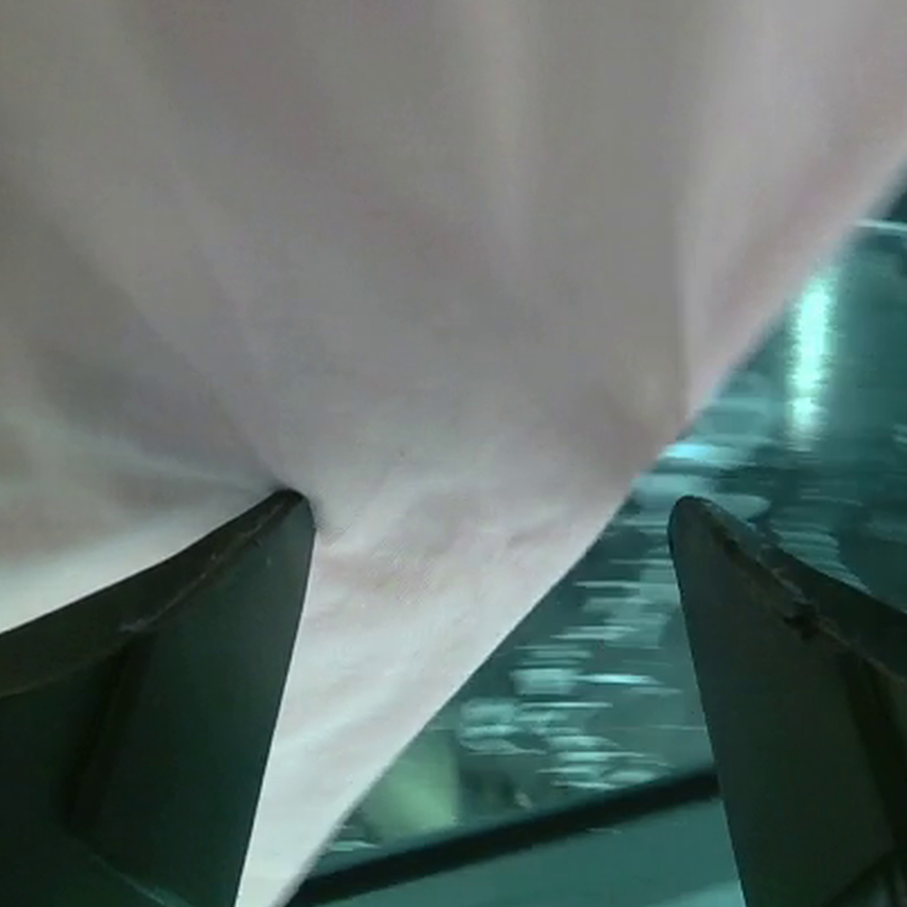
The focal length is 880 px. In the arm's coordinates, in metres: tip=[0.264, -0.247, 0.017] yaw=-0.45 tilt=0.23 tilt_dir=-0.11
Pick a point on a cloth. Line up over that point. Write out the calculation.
Cloth: pixel (378, 185)
Going straight down, the gripper lands at: (478, 473)
Error right in the picture ≈ -0.013 m
Error up in the picture ≈ 0.059 m
Picture right, in the arm's axes = (cos(yaw), sin(yaw)) = (cos(-0.45), sin(-0.45)) = (0.900, -0.435)
Picture up, in the arm's axes = (-sin(yaw), cos(yaw)) = (0.435, 0.900)
Move = error right · picture right + error up · picture up = -0.013 · (0.900, -0.435) + 0.059 · (0.435, 0.900) = (0.014, 0.059) m
Target = tip + move = (0.264, -0.247) + (0.014, 0.059) = (0.278, -0.188) m
Length of the move = √(0.014² + 0.059²) = 0.061 m
Lined up before the move (within 0.02 m)? 0.061 ≥ 0.02, so no
